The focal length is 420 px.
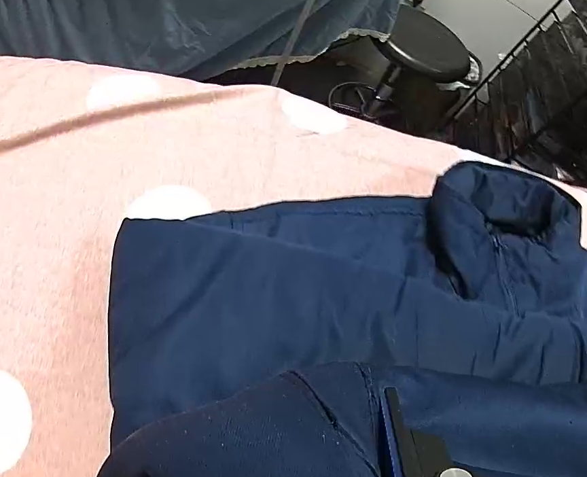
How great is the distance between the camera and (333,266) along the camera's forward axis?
251 millimetres

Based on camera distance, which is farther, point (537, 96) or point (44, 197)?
point (537, 96)

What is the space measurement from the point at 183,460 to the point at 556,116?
1.024 meters

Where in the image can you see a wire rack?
[585,85]

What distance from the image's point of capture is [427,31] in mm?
1020

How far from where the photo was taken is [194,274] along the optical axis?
22.7 cm

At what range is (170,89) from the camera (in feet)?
1.208

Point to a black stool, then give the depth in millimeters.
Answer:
[430,52], 970 millimeters

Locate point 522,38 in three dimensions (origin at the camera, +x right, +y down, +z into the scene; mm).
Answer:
(748, -716, 1153)

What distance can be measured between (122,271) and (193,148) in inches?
5.65

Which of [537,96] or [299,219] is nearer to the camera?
[299,219]

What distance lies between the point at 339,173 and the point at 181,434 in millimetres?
308

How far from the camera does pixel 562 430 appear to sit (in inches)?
7.06

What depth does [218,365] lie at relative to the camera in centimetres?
20.5

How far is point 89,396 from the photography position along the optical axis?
22.4 centimetres

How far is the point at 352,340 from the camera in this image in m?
0.232

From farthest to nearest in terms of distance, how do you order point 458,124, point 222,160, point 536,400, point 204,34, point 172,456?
point 458,124, point 204,34, point 222,160, point 536,400, point 172,456

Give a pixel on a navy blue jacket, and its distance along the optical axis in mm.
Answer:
(348, 297), 243 mm

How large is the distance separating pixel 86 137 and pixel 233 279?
0.645 feet

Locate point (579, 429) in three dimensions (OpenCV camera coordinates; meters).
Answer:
(0.164, 0.107, 0.181)
